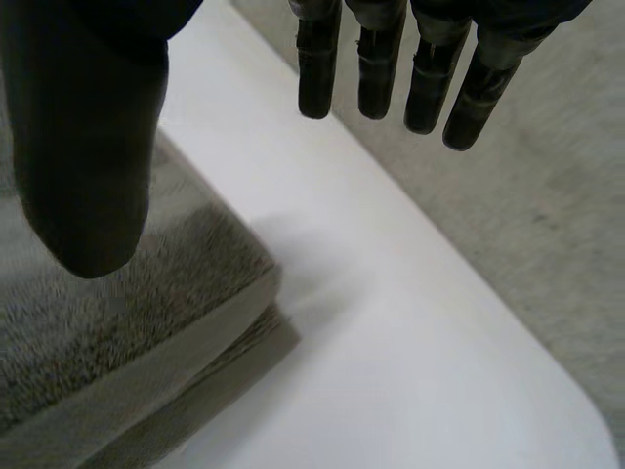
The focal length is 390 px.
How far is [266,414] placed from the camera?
0.200m

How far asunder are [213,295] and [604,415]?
21.73 inches

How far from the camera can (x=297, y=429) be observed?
0.673 feet

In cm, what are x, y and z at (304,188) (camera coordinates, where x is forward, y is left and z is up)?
(37.5, 0.5, 4.2)

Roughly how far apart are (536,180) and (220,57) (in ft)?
1.361

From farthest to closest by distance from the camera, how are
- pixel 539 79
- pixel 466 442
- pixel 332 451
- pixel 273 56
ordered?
1. pixel 273 56
2. pixel 539 79
3. pixel 466 442
4. pixel 332 451

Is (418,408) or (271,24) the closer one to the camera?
(418,408)

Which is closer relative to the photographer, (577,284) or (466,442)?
(466,442)

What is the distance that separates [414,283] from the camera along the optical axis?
1.275ft

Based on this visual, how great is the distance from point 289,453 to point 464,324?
0.268m

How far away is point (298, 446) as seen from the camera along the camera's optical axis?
20.0 centimetres

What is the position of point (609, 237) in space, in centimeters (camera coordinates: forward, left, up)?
(44.5, -35.2, -0.8)

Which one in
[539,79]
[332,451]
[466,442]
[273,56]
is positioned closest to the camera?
[332,451]

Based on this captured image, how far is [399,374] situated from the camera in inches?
11.18

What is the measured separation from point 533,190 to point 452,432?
33.0cm

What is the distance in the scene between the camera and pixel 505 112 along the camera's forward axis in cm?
47.7

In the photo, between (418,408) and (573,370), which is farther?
(573,370)

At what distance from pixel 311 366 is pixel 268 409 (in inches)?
1.68

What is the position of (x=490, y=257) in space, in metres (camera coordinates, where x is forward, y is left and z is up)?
(0.517, -0.245, -0.035)

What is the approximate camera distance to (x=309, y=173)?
0.402 m

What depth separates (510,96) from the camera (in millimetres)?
470

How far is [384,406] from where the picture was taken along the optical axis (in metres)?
0.254

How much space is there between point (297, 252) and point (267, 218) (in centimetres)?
3.7
